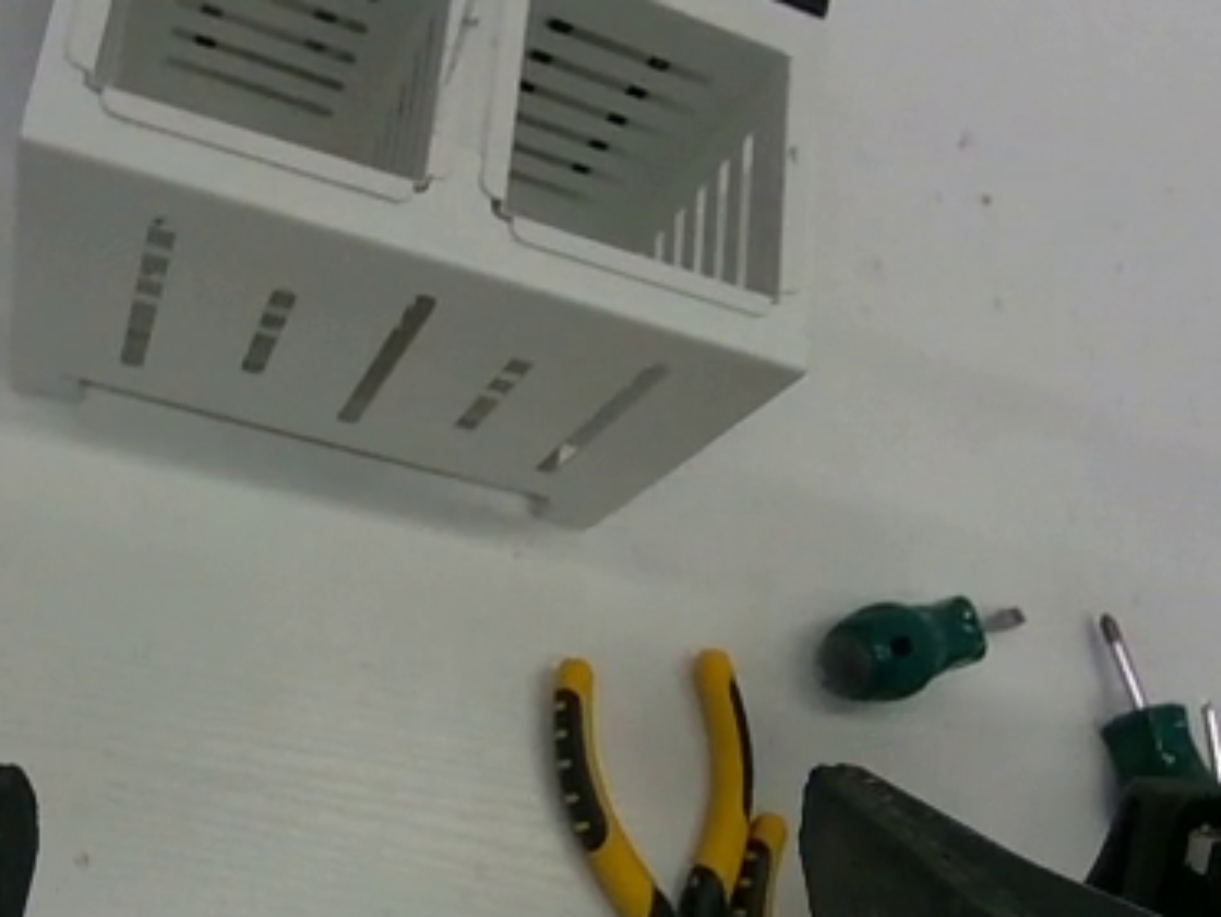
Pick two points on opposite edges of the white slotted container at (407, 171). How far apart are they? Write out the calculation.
Physical span ≈ 17.8 cm
Opposite edges: (38, 79), (801, 267)
Span in the image = √((801 − 38)² + (267 − 79)²) = 786 px
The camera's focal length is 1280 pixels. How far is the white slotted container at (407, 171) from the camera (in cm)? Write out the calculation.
Depth = focal length × physical span ÷ span in the image = 1280 × 17.8 ÷ 786 = 29.0 cm
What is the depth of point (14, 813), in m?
0.14
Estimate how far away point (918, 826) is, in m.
0.12
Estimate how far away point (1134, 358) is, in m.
0.53
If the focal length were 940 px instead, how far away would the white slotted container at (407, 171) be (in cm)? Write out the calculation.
Depth = focal length × physical span ÷ span in the image = 940 × 17.8 ÷ 786 = 21.3 cm
